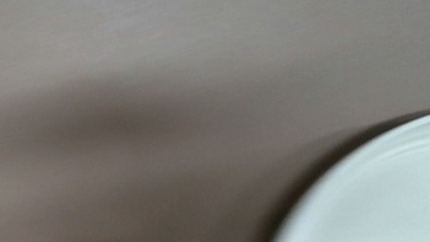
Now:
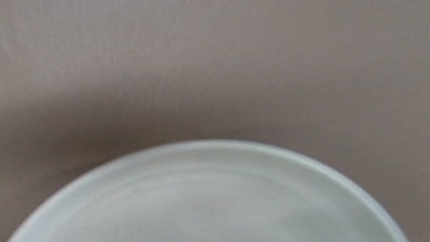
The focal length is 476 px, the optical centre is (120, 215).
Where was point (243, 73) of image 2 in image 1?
out of view
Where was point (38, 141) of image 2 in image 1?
[319, 108]
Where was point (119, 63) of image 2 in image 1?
[397, 37]
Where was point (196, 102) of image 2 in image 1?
out of view
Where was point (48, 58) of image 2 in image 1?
[336, 34]
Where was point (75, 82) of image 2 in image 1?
[357, 55]
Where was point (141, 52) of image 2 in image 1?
[417, 27]
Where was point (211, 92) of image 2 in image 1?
out of view
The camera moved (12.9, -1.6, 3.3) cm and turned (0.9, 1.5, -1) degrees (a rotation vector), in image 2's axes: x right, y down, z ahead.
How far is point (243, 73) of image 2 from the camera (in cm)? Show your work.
Same point in image 1: out of view, so can't triangulate
Depth ≈ 20.0 cm
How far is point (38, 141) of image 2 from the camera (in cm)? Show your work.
Same point in image 1: (319, 108)
Lens distortion: small
Without the rotation = (319, 108) rotated by (-0.9, -1.5, 1) degrees = (306, 120)
Parallax in x = 306 - 38 = 268 px
Pixels from centre = 306 - 120 = 186 px
Depth = (focal length · move right - pixels from centre · move ahead) / parallax = (476 · 12.9 - 186 · 3.3) / 268 = (6140.4 - 613.8) / 268 = 5526.6 / 268 = 20.6 cm
